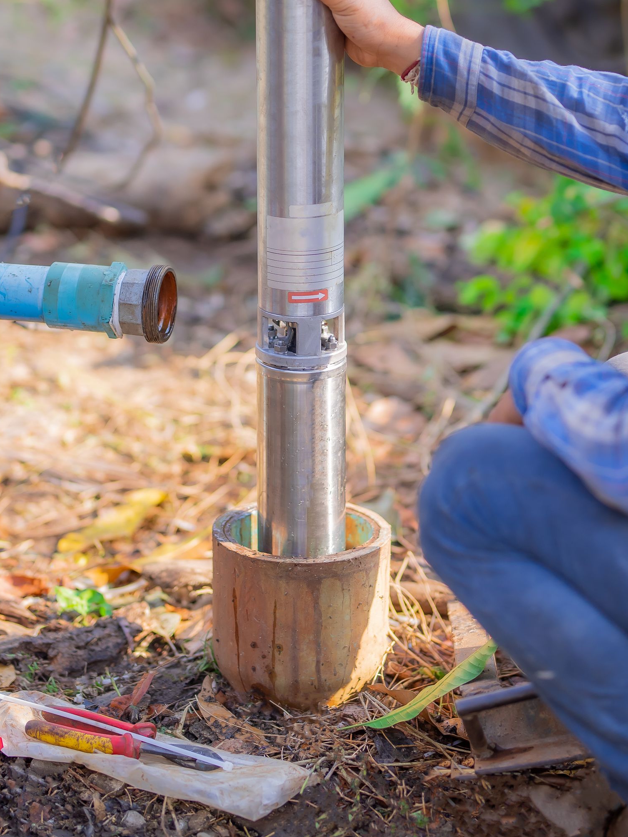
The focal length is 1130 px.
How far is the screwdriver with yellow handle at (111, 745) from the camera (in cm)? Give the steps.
Edges: (25, 726), (216, 761)
True size ≈ 31.2 cm
Apparent size = √((216 − 25)² + (761 − 726)²) = 194 px
Distance = focal length × true size ÷ apparent size = 1130 × 31.2 ÷ 194 = 181.7 cm
